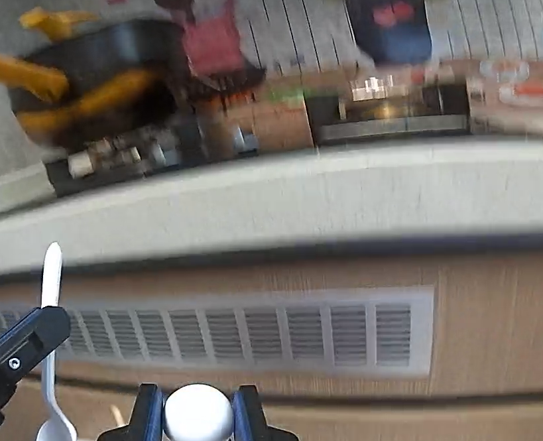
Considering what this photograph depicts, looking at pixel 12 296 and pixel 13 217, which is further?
pixel 12 296

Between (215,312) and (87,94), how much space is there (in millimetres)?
361

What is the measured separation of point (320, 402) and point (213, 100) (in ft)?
2.296

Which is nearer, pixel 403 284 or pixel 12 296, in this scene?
pixel 403 284

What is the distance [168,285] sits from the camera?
35.9 cm

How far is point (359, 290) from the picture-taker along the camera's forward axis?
31.7cm

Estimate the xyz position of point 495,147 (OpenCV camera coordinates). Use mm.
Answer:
(151, -54, 242)

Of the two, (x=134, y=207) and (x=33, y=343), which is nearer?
(x=33, y=343)

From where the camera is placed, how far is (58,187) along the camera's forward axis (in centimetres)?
60.7

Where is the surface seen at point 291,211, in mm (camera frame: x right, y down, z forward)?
(14, -7, 286)

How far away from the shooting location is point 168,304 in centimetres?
36.4

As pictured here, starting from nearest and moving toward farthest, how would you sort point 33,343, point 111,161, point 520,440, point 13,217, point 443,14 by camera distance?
point 33,343
point 520,440
point 13,217
point 111,161
point 443,14

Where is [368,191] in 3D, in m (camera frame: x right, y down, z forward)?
(0.065, -0.021, 0.269)

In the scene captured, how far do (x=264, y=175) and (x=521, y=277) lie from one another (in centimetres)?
21.5

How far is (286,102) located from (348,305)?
10.74 inches

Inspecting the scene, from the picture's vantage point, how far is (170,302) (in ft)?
1.192

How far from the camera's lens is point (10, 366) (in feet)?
0.429

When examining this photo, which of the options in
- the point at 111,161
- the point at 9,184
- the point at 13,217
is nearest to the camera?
the point at 13,217

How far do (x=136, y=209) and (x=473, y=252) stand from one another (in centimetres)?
26.6

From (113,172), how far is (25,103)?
0.595ft

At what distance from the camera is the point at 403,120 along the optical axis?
49.8 cm

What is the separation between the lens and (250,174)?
286mm

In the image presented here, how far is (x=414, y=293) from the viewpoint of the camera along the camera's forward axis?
0.306 meters
